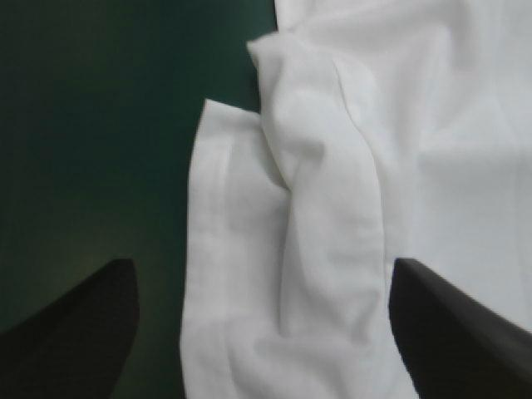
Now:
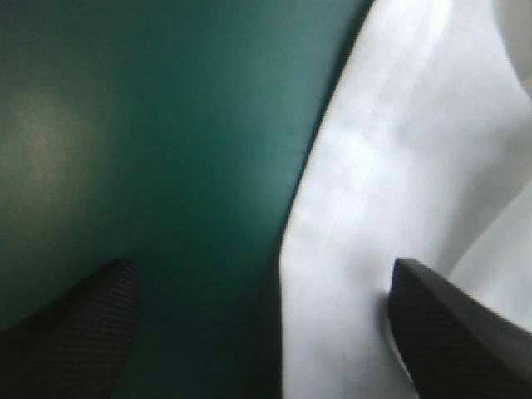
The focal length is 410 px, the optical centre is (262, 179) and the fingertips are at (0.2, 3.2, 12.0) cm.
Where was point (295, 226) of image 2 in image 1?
[187, 294]
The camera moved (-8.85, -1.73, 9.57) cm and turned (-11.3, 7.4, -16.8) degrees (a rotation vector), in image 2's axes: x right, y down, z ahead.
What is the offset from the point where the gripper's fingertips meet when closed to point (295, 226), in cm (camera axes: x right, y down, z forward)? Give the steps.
Match in image 1: (187, 294)
Lens distortion: small
Corrected for the turn = (187, 294) rotated by (11.3, -7.4, 16.8) degrees = (115, 180)
Disparity in x = 115 - 295 = -180 px
Pixels from centre = 115 - 262 = -147 px
Depth = (focal length × move right - pixels from centre × move ahead) / disparity = (410 × (-8.85) - (-147) × 9.57) / (-180) = (-3628.5 - (-1406.79)) / (-180) = -2221.71 / (-180) = 12.3 cm
Right of the camera = (x - centre x) × depth / focal length = (295 - 262) × 12.3 / 410 = 1.0 cm
Down from the camera = (y - centre y) × depth / focal length = (226 - 179) × 12.3 / 410 = 1.4 cm
Offset = (right, down, depth) - fingertips = (1.0, 1.4, 12.3) - (0.2, 3.2, 12.0) = (0.8, -1.8, 0.3) cm
If I closed now, would that point be between the fingertips? maybe
